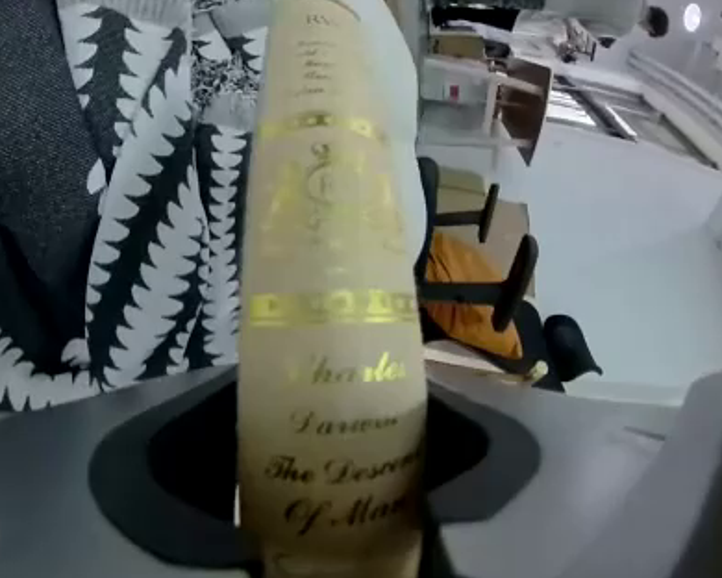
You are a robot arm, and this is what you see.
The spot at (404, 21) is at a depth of one hundred three centimetres.
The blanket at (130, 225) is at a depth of sixteen centimetres.
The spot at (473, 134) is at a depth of one hundred sixty-two centimetres.
